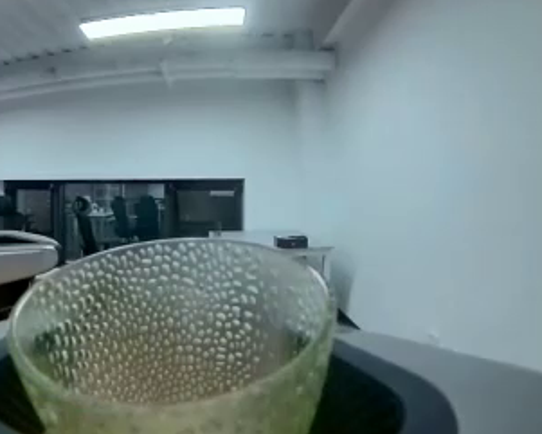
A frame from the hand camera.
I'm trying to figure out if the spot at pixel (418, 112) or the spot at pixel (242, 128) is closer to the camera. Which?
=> spot at pixel (418, 112)
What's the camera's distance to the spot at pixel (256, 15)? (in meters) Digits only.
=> 2.09
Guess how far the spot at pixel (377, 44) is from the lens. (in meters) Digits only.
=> 1.56
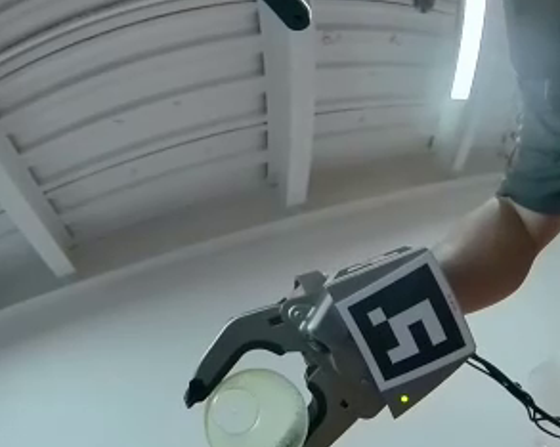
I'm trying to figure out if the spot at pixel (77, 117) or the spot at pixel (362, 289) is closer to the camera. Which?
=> spot at pixel (362, 289)
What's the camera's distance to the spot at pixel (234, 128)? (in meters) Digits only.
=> 1.67
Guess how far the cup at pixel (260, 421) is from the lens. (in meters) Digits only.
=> 0.20
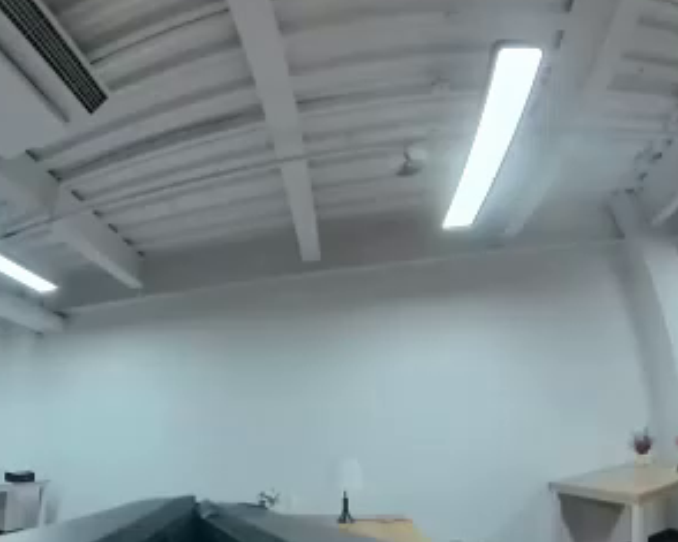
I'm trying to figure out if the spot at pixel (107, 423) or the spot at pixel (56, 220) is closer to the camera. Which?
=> spot at pixel (56, 220)
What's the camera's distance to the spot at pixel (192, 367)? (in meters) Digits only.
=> 2.38
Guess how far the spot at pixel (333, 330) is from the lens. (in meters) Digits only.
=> 2.46
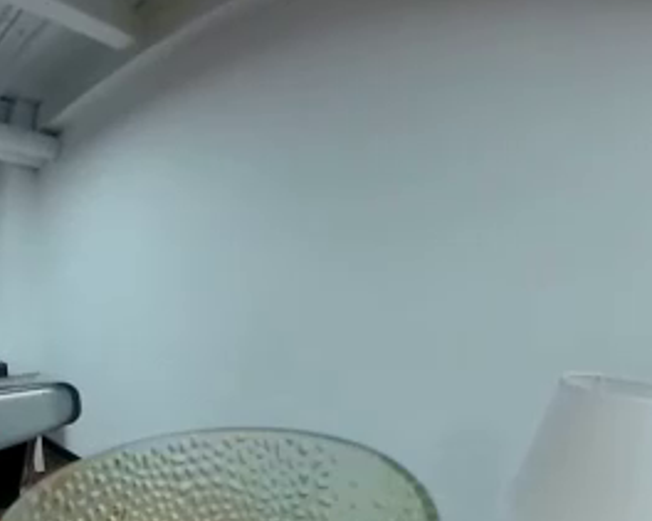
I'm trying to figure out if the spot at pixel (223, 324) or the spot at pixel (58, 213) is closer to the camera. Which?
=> spot at pixel (223, 324)
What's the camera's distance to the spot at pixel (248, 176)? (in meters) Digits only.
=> 1.36
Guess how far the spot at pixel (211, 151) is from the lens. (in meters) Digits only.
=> 1.45
